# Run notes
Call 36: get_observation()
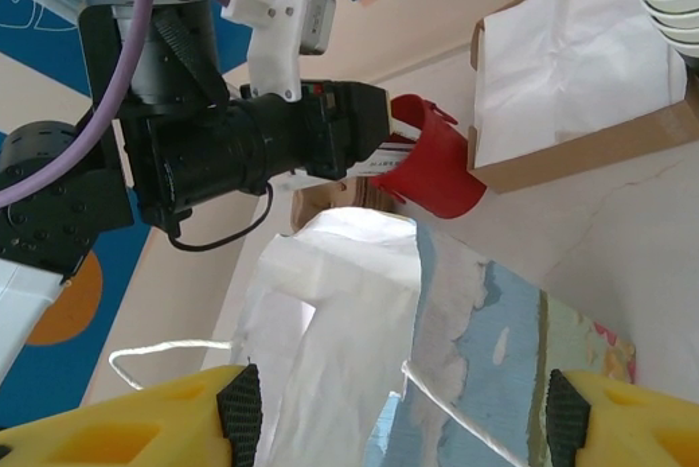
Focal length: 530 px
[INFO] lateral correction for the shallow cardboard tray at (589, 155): right
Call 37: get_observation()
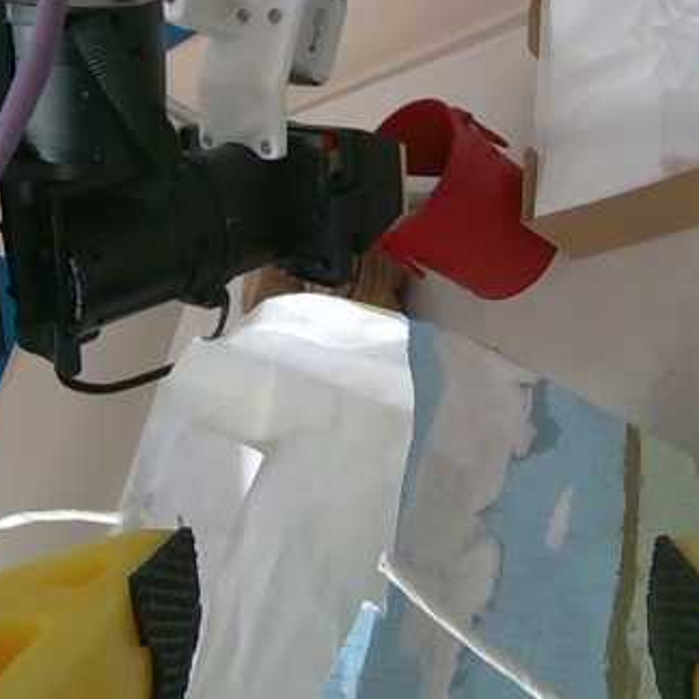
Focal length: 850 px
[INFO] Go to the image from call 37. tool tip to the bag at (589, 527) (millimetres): 200
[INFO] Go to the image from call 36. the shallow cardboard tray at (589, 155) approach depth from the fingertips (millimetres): 380
